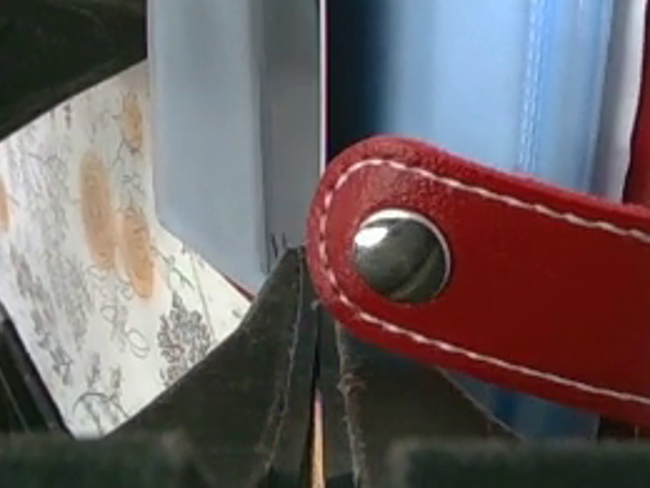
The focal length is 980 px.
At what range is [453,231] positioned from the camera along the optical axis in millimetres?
97

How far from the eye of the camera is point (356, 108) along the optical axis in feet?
0.498

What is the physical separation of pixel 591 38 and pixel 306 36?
0.061 m

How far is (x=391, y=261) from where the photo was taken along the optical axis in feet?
0.322

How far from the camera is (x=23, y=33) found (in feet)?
0.734

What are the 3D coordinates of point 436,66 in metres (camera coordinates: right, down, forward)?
(0.015, -0.024, 0.132)

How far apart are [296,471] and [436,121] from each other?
0.073 m

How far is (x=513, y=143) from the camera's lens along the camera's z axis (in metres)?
0.121

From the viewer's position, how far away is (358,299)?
0.327 feet

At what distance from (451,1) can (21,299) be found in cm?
38.4

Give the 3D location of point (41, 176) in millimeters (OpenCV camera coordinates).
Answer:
(-114, -28, 394)

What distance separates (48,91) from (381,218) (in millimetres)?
156

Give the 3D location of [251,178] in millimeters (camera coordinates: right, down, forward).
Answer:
(-15, -13, 195)

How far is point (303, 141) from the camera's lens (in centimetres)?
16.6

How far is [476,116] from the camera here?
126 mm

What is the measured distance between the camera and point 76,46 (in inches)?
8.98

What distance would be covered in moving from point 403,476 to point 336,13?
0.128 metres
